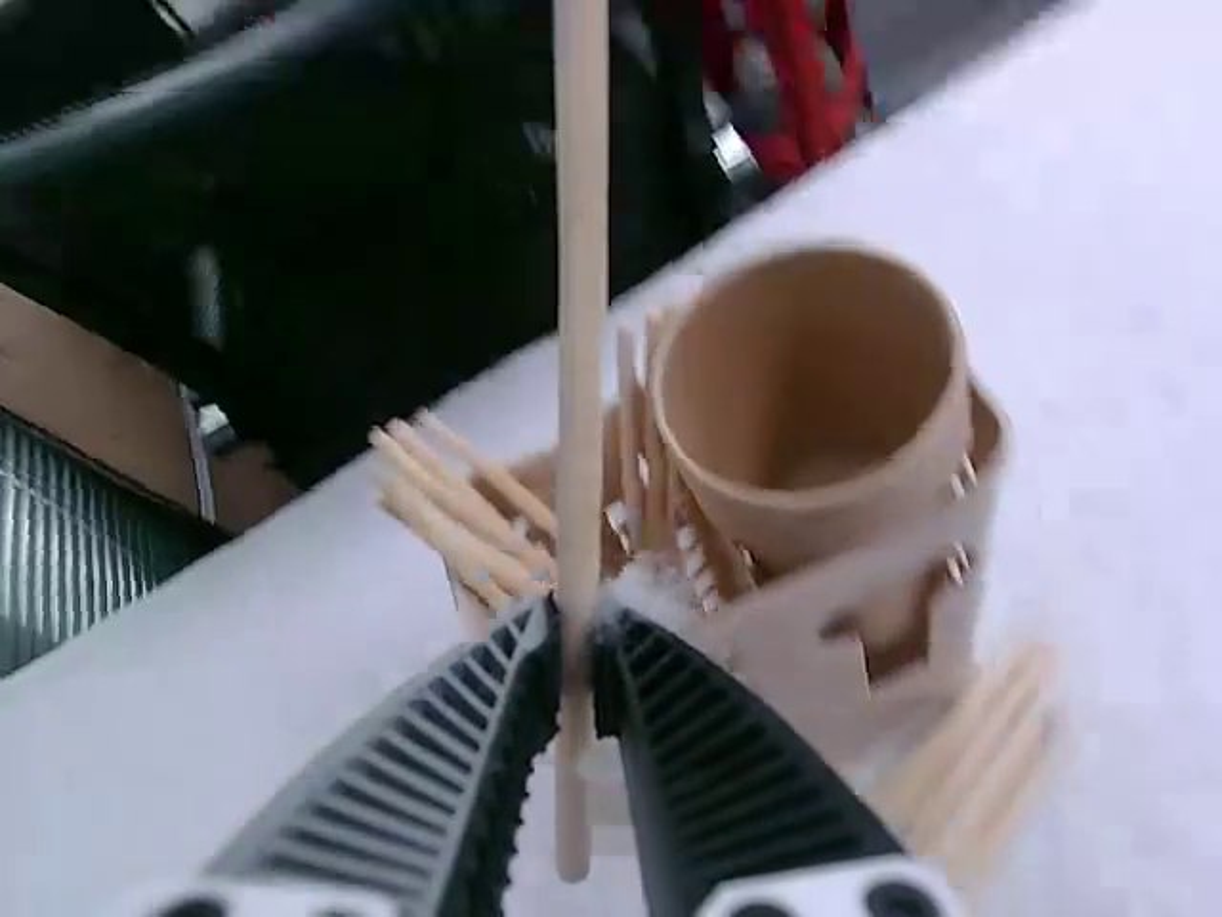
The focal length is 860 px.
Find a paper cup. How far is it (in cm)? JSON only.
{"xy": [812, 402], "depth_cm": 26.8}
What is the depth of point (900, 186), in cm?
46.2
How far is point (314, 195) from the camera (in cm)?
49.9
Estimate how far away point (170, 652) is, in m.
0.445
